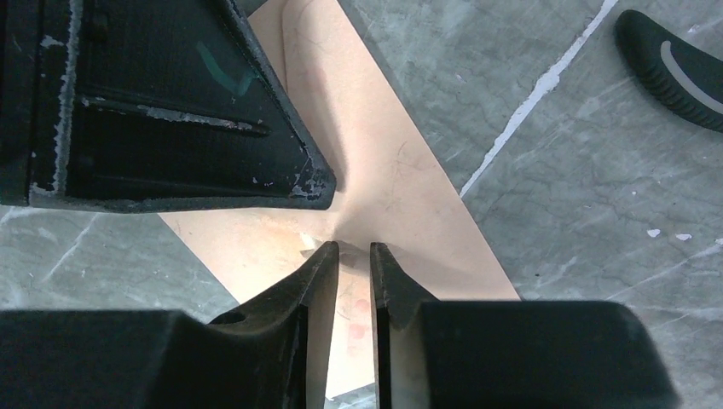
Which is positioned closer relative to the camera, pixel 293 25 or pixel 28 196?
pixel 28 196

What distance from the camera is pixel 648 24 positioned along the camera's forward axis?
104 mm

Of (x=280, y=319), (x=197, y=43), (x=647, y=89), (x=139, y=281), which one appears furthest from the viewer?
(x=139, y=281)

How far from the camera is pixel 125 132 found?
87mm

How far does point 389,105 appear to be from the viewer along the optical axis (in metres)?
0.126

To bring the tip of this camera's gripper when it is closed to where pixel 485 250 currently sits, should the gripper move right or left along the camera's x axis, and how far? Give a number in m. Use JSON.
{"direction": "right", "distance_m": 0.052}

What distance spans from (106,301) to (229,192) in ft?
0.422

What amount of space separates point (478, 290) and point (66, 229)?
18.6cm

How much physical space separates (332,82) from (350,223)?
5.4 cm

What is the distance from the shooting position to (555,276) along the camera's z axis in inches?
5.93

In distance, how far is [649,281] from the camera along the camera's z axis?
0.147 m

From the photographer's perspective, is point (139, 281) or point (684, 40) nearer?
point (684, 40)

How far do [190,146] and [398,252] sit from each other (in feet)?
0.286

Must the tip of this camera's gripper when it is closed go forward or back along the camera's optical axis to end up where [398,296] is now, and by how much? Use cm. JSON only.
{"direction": "back", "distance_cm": 6.2}

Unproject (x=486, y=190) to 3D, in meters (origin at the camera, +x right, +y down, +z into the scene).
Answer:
(0.044, -0.005, 0.138)

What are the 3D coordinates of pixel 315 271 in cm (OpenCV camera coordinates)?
(-1.5, 2.0, 10.7)

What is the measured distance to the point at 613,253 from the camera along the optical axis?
0.144 metres

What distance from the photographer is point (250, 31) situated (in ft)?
0.312

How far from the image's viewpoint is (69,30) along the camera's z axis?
0.068 m

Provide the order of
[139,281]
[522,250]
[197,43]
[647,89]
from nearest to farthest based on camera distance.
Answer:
[197,43] → [647,89] → [522,250] → [139,281]

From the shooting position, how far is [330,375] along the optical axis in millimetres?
187

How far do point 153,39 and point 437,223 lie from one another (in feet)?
0.352

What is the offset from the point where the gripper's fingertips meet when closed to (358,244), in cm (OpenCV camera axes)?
(0.2, -0.2, 0.2)

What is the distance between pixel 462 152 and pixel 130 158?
0.102m

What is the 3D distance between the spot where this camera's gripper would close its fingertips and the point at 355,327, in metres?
0.045

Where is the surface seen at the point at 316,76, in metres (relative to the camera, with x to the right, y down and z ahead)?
(-0.017, -0.043, 0.125)
